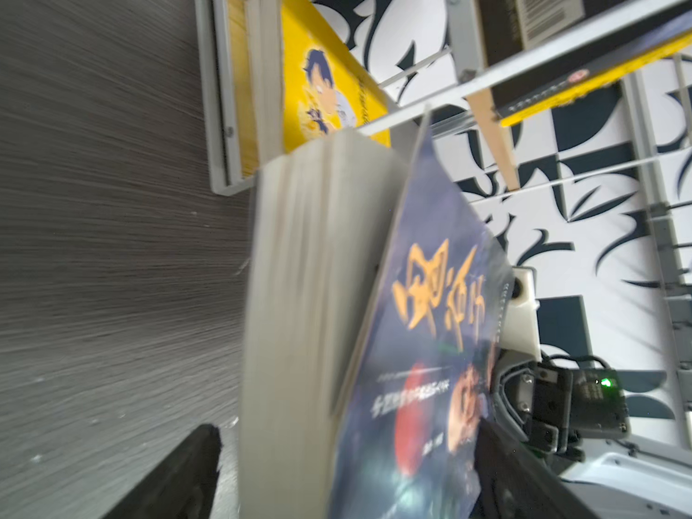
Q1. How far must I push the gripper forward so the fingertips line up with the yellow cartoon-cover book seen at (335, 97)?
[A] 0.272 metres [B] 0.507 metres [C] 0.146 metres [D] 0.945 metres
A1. [A] 0.272 metres

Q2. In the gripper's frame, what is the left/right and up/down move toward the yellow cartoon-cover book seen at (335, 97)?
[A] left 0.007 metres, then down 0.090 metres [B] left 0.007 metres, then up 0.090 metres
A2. [B] left 0.007 metres, then up 0.090 metres

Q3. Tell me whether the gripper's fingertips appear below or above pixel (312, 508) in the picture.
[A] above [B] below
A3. [A] above

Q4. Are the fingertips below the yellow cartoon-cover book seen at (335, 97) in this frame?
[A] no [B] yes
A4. [B] yes

